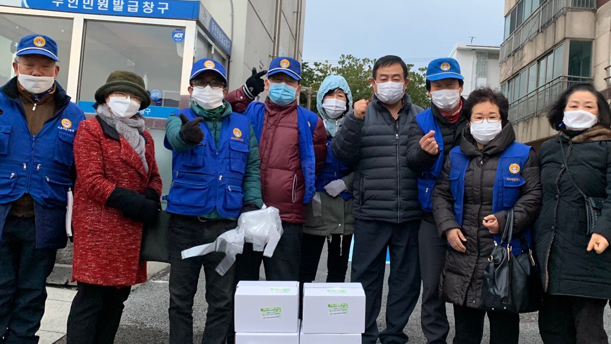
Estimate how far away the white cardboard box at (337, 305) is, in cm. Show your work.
Edge pixels: (302, 308), (365, 308)
Real size ≈ 35.0 cm
Apparent size = 365 - 302 = 63 px
Focal length ≈ 590 px
Distance from the camera = focal length * real size / apparent size = 590 * 35.0 / 63 = 327.8 cm
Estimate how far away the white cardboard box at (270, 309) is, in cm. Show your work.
Edge pixels: (234, 306), (298, 306)
Real size ≈ 35.7 cm
Apparent size = 298 - 234 = 64 px
Distance from the camera = focal length * real size / apparent size = 590 * 35.7 / 64 = 329.1 cm
